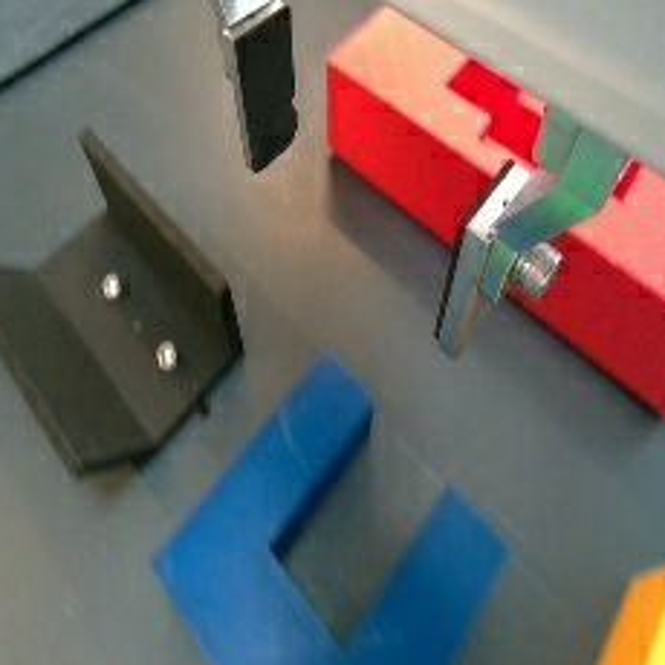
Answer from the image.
What's the range from the camera to the surface at 137,597?
A: 42.1 cm
B: 19.7 cm
Answer:
B
From the camera, how far is the surface at 160,85?
A: 18.7 cm
B: 61.3 cm
C: 33.8 cm
D: 111.0 cm
Answer:
C
Is the surface at 371,140 or the surface at 267,435 the nearer one?
A: the surface at 267,435
B: the surface at 371,140
Answer:
A
Can you tell me which is farther away, the surface at 385,70 or the surface at 244,53?
A: the surface at 385,70
B: the surface at 244,53
Answer:
A
How much distance separates the camera from the surface at 588,336?
A: 39.0 cm
B: 23.4 cm
Answer:
B
How much is the distance from the surface at 244,53 to the surface at 588,336?
A: 33.8 cm
B: 19.7 cm
Answer:
B
For the log: distance between the surface at 385,70 and the surface at 371,140?
A: 3.0 cm
B: 5.3 cm
Answer:
A
If I drew a straight line from the surface at 267,435 to the surface at 137,597, how long would it be?
A: 29.6 cm
B: 15.2 cm
C: 7.8 cm
D: 4.0 cm
Answer:
C
